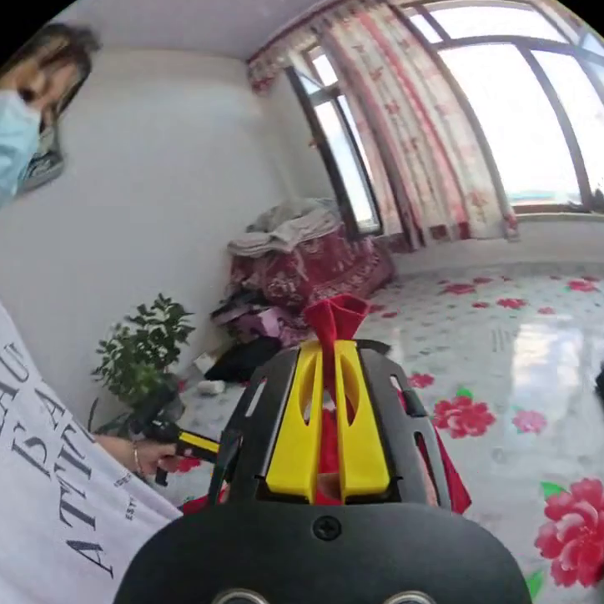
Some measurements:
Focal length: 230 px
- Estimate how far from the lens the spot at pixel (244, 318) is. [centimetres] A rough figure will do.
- The depth is 123 centimetres.
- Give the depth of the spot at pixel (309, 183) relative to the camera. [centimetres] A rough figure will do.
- Roughly 202 centimetres.
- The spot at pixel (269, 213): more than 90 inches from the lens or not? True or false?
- false
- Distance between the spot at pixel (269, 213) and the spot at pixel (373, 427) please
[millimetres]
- 1670 millimetres or so.
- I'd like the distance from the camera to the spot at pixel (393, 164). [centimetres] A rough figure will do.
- Roughly 156 centimetres.
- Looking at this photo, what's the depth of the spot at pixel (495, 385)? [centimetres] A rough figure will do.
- Roughly 45 centimetres from the viewpoint.
